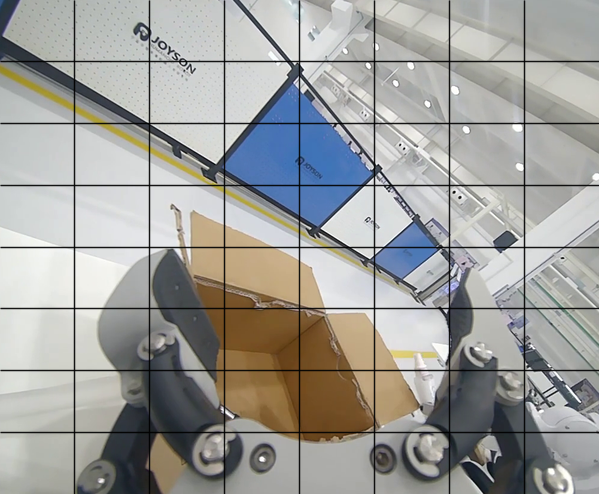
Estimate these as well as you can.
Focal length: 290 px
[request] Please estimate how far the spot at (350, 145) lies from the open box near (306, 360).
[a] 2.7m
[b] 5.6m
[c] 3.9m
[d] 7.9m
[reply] [a] 2.7m
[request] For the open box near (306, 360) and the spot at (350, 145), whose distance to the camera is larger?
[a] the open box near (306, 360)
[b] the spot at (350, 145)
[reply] [b] the spot at (350, 145)
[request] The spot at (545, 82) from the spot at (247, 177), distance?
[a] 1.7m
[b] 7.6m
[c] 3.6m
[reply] [b] 7.6m
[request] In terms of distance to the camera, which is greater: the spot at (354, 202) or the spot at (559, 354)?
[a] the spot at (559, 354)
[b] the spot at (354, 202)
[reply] [a] the spot at (559, 354)
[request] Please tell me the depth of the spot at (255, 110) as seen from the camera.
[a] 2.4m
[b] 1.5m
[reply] [a] 2.4m
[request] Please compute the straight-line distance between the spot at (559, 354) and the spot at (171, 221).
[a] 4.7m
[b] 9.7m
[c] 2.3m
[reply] [b] 9.7m
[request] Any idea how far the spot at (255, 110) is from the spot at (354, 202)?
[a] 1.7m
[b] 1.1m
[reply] [a] 1.7m
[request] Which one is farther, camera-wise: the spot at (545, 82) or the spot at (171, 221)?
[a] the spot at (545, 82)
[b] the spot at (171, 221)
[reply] [a] the spot at (545, 82)
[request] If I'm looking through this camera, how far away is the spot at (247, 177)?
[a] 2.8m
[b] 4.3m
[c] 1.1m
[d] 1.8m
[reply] [a] 2.8m
